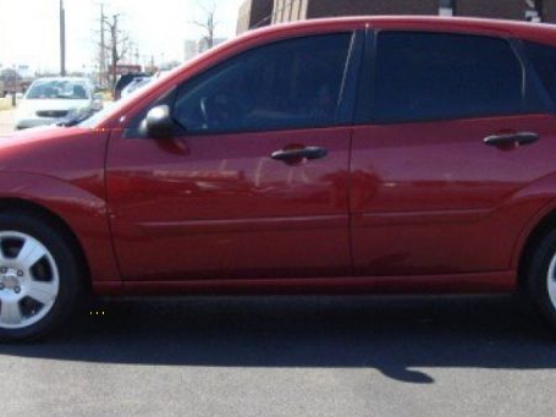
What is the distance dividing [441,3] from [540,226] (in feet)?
126

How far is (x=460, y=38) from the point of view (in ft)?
20.1

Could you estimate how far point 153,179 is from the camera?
596 centimetres

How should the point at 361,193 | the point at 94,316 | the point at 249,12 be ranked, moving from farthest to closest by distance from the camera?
the point at 249,12, the point at 94,316, the point at 361,193

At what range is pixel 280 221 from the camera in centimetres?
594

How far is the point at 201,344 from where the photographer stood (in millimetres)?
6217

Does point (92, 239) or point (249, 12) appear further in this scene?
point (249, 12)

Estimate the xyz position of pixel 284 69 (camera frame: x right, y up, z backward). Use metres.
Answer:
(0.04, 0.77, -6.10)

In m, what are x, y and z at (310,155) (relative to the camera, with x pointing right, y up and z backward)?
(0.18, 0.28, -5.91)

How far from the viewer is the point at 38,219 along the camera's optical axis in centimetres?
607

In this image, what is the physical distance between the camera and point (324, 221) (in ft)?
19.5

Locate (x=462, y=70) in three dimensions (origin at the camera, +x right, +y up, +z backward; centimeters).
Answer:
(103, 77, -608)

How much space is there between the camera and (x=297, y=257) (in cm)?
599

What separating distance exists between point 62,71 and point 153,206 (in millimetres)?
65592

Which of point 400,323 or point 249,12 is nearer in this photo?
point 400,323

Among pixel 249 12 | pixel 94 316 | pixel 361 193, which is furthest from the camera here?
pixel 249 12

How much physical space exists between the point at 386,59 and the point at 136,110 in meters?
1.41

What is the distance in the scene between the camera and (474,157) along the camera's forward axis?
5905 mm

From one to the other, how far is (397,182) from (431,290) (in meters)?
0.65

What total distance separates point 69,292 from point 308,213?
1389 mm

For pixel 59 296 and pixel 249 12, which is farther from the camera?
pixel 249 12

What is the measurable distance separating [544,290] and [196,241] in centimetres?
193

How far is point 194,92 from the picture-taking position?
6.08 metres
